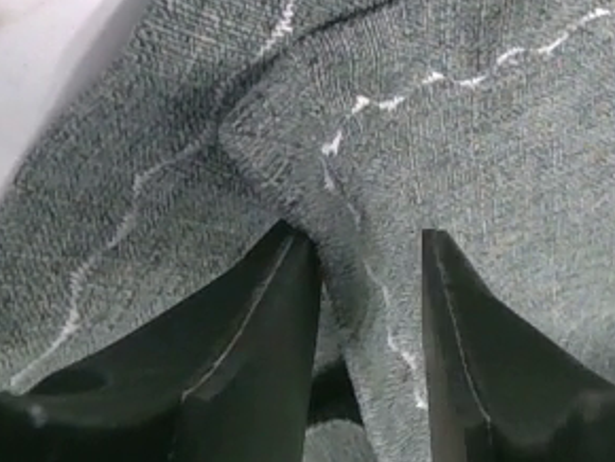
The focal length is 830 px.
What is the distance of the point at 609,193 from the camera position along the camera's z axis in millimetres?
201

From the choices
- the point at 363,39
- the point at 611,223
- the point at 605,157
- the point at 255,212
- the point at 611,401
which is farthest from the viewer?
the point at 611,223

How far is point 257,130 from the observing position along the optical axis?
139mm

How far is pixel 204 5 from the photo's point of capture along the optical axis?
0.121 m

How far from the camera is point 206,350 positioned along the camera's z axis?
0.300 feet

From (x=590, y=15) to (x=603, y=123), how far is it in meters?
0.034

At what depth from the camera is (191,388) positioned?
8.0cm

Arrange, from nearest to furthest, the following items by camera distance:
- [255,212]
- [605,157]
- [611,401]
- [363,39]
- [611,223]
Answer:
[611,401], [363,39], [255,212], [605,157], [611,223]

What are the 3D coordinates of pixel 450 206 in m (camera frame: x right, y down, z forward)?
(0.031, -0.005, 0.180)

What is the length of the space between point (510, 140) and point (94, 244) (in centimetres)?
8.5

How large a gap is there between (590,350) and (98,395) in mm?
217

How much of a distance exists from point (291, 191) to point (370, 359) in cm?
6.0

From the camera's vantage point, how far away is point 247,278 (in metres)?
0.115

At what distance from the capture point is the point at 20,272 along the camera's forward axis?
0.146 metres

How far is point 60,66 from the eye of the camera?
122 millimetres

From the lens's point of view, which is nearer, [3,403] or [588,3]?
[3,403]

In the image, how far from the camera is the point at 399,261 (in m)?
0.184

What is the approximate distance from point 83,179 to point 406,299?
87mm

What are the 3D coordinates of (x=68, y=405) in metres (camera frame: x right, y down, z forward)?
(-0.019, 0.014, 0.072)

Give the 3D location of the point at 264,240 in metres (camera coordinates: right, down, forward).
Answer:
(-0.007, 0.001, 0.133)

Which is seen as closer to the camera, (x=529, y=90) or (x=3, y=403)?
(x=3, y=403)

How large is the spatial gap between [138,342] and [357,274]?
8.5cm
